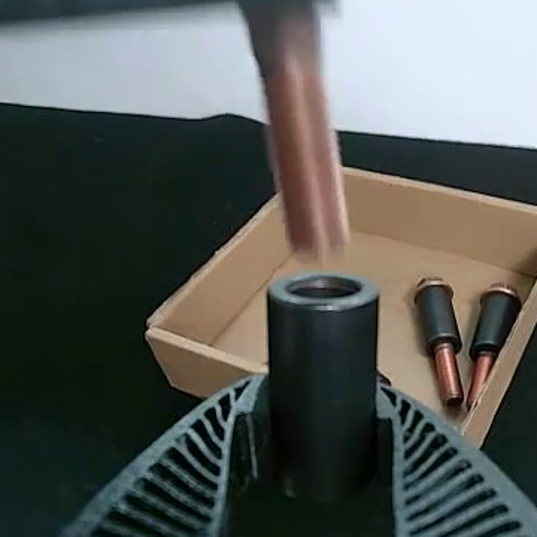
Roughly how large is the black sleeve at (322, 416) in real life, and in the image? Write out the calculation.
Real size ≈ 4.2 cm
Edge pixels: (322, 273), (322, 500)
Size in the image = 500 − 273 = 227 px
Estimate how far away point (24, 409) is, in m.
0.343
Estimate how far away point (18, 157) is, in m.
0.543
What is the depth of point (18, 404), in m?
0.345
